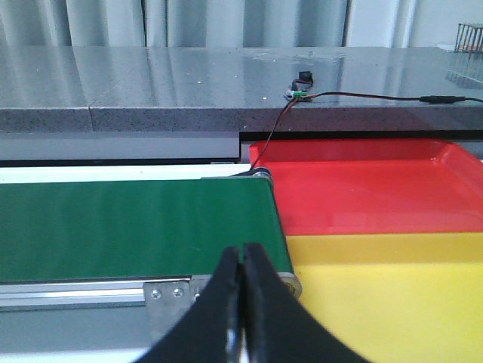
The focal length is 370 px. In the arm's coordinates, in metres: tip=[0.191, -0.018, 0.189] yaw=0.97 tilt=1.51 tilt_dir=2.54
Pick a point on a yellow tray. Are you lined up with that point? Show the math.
Yellow tray: at (400, 296)
Going straight down, the gripper lands: below the image
Error right in the image: about 0.138 m
Error up in the image: about 0.175 m
Image right, in the arm's axes = (cos(yaw), sin(yaw)) = (cos(0.97), sin(0.97)) = (0.565, 0.825)
Image up, in the arm's axes = (-sin(yaw), cos(yaw)) = (-0.825, 0.565)
Move = error right * image right + error up * image up = 0.138 * (0.565, 0.825) + 0.175 * (-0.825, 0.565) = (-0.066, 0.213) m
New position = tip + move = (0.191, -0.018) + (-0.066, 0.213) = (0.125, 0.195) m
Length of the move = sqrt((-0.066)^2 + 0.213^2) = 0.223 m
Lined up (within 0.02 m)? 0.223 >= 0.02, so no
